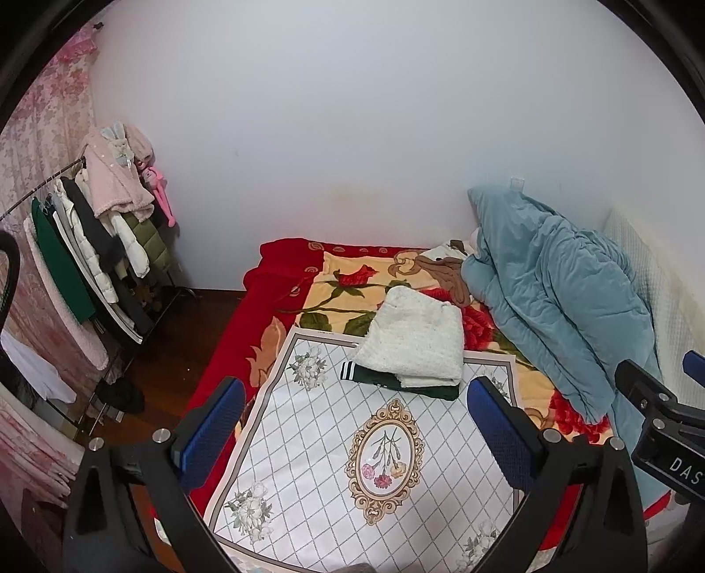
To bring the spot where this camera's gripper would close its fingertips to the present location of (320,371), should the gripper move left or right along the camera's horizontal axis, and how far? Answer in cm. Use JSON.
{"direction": "left", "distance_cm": 11.3}

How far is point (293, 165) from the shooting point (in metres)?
1.13

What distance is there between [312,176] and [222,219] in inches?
23.55

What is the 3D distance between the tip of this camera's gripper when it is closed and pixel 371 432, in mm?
630

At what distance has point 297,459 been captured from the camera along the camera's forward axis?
618 millimetres

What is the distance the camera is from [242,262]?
60.90 inches

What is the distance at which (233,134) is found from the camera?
1026mm

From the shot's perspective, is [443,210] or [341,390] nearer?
[341,390]

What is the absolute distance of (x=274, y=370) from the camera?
83.8cm

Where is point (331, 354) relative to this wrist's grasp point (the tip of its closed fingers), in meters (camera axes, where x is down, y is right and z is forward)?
(0.163, -0.082, 0.752)

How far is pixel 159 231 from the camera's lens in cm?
137.6

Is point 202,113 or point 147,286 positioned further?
point 147,286

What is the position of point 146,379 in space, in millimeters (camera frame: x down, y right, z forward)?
(486, -1201, 1136)

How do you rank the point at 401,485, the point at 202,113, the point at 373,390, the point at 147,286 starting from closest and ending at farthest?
the point at 401,485, the point at 373,390, the point at 202,113, the point at 147,286

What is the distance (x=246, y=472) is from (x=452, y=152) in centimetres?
137.7

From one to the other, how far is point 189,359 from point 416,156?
155.3cm

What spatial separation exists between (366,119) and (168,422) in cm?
166.4

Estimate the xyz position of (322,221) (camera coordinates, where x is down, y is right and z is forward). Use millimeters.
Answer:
(-371, -168, 1311)

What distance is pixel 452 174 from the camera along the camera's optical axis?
1.05 metres

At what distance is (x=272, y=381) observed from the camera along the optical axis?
2.648 feet

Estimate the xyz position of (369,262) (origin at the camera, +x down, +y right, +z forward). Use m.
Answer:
(-0.151, 0.066, 1.254)

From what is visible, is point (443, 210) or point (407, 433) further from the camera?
point (443, 210)

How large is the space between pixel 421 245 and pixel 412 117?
2.082ft

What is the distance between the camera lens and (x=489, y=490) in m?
0.49

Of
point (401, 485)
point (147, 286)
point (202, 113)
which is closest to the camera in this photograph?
point (401, 485)

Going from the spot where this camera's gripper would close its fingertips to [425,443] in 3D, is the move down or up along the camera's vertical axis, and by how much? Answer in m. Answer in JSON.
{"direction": "down", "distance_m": 0.359}

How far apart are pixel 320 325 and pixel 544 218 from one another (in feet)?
3.19
